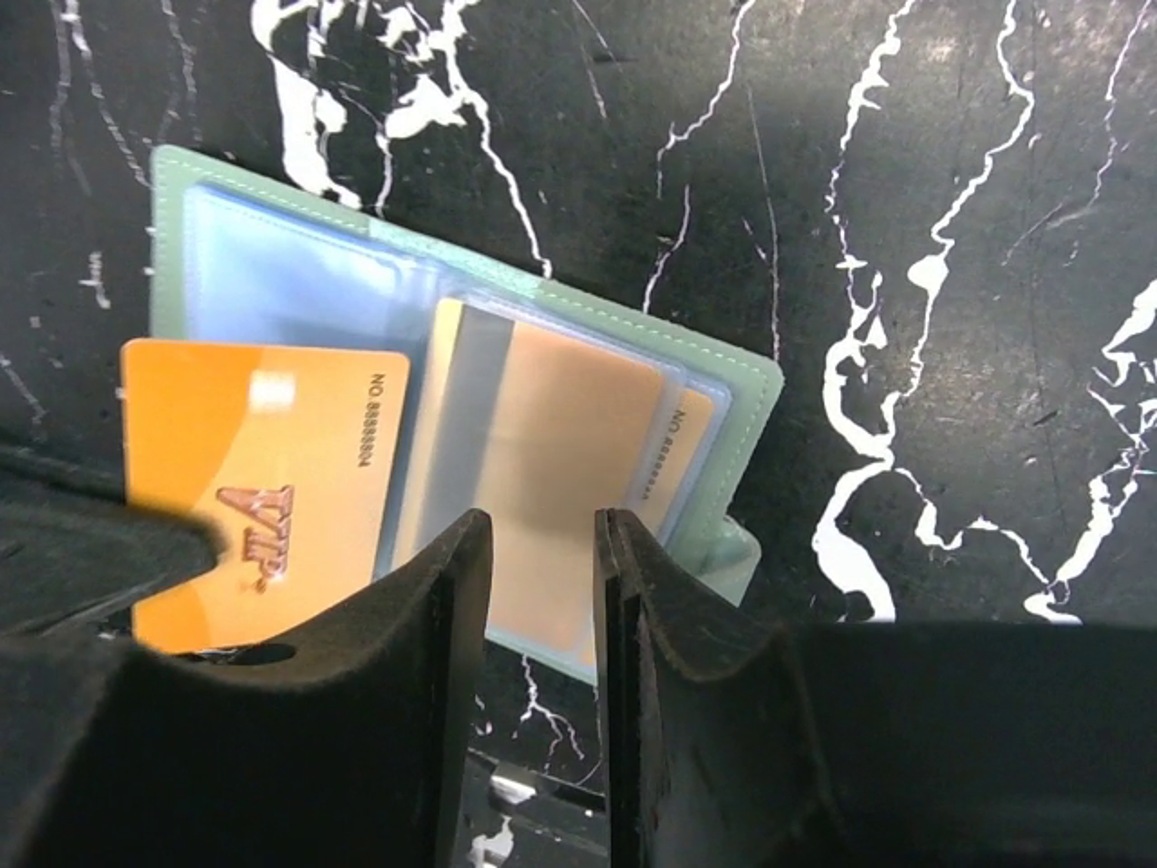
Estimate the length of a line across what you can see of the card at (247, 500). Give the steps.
Physical span ≈ 5.6 cm
Edge pixels: (128, 493), (383, 508)
Apparent span = sqrt((383 - 128)^2 + (508 - 493)^2) = 255 px
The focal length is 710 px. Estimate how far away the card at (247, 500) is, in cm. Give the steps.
Distance from the camera = focal length * physical span / apparent span = 710 * 5.6 / 255 = 15.6 cm
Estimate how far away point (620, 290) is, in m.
0.160
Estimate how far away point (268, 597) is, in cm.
17.3
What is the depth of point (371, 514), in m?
0.180
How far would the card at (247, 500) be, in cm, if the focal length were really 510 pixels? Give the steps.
Distance from the camera = focal length * physical span / apparent span = 510 * 5.6 / 255 = 11.2 cm
